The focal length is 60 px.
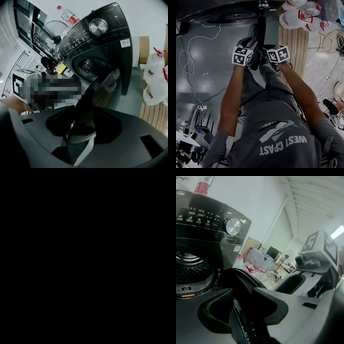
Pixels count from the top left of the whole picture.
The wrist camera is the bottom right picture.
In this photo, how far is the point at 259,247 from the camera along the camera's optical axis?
1661 millimetres

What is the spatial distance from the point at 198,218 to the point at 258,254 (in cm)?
130.7

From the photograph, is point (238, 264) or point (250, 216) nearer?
point (238, 264)

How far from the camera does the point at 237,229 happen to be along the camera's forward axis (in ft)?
0.666

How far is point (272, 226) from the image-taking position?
1657mm

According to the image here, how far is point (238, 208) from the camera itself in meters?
0.725

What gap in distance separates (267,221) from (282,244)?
9.215ft

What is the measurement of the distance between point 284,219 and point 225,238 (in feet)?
9.595

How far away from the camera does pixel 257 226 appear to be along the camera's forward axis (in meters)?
1.290

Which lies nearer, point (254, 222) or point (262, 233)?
point (254, 222)

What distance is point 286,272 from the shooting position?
4693mm

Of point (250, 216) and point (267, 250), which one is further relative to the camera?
point (267, 250)

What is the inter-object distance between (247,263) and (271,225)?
1.272 meters

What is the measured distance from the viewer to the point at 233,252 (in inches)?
10.98

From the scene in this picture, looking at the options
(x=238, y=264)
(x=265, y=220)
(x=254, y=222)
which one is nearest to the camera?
(x=238, y=264)

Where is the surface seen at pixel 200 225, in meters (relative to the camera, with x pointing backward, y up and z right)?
(-0.107, 0.109, -0.172)

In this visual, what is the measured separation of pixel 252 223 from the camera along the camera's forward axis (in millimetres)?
1124

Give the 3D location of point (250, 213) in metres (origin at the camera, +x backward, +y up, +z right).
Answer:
(-0.947, 0.879, -0.122)

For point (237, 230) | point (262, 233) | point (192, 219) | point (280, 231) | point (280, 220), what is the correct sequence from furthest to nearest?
point (280, 231)
point (280, 220)
point (262, 233)
point (237, 230)
point (192, 219)

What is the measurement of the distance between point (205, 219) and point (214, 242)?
3.52 inches

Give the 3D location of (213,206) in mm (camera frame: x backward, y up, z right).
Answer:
(-107, 167, -128)

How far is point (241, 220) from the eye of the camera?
0.708 feet

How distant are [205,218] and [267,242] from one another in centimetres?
232.4
